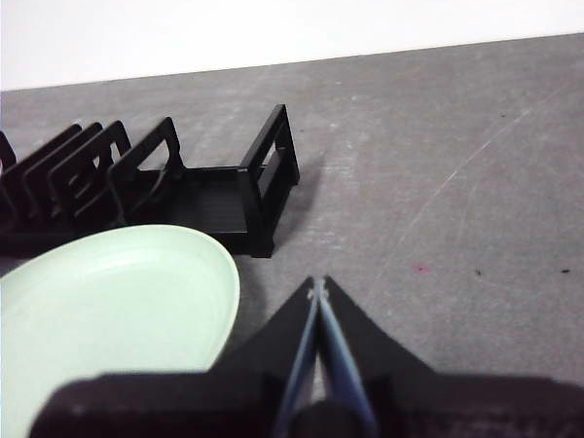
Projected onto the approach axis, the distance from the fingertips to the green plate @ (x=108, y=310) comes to 0.151 m.
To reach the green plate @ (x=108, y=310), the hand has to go left.
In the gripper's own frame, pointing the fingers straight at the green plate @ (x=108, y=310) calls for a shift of 0.150 m to the left and 0.114 m down.
